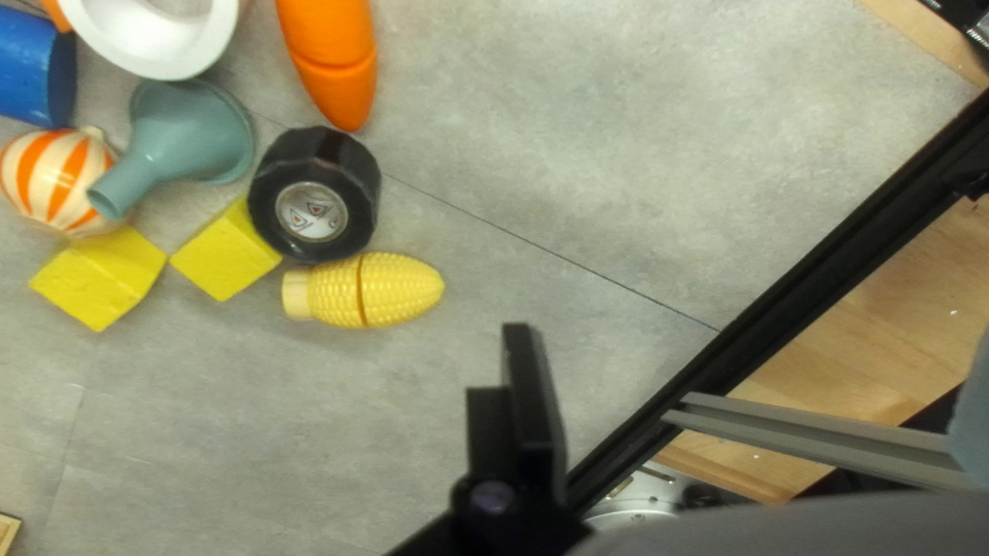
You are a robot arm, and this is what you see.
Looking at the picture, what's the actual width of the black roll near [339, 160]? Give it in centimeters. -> About 5.6 centimeters.
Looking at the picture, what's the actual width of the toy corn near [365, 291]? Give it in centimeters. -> About 3.7 centimeters.
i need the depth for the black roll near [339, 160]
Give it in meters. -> Approximately 0.325 meters.
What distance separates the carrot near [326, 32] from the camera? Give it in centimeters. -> Looks like 28.2 centimeters.
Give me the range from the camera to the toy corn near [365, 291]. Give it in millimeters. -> Roughly 367 millimeters from the viewpoint.
